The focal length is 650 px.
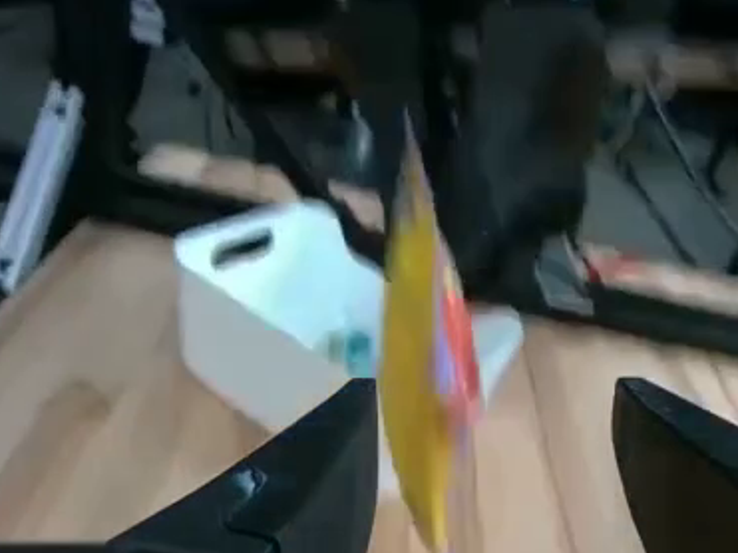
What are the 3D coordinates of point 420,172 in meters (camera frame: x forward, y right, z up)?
(0.162, 0.013, 0.026)

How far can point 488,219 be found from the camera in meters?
0.161

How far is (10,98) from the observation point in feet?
9.001

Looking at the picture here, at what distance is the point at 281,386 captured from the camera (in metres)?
0.373

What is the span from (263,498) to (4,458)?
1.107 ft

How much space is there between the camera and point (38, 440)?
362mm

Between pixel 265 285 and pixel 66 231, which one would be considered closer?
pixel 265 285

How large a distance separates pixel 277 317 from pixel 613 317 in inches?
12.02

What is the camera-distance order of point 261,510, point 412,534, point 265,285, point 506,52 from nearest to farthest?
point 261,510, point 506,52, point 412,534, point 265,285

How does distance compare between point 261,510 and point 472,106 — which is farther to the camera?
point 472,106

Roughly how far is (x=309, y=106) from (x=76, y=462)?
239 mm

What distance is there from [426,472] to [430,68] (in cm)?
10.6

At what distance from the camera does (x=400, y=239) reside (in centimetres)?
14.9

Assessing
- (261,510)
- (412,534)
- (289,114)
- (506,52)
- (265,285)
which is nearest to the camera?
(261,510)

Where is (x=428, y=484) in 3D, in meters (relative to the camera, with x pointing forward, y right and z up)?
(0.122, 0.011, -0.040)

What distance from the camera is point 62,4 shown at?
47.6 cm

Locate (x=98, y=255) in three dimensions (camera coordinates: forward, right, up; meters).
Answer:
(0.522, -0.202, 0.015)

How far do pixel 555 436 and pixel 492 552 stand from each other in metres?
0.121

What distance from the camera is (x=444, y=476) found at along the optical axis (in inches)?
4.81

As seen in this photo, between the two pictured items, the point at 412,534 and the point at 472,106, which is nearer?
the point at 472,106

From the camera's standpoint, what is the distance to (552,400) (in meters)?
0.483

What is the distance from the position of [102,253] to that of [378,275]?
0.710ft

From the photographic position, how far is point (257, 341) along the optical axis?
37.1 cm
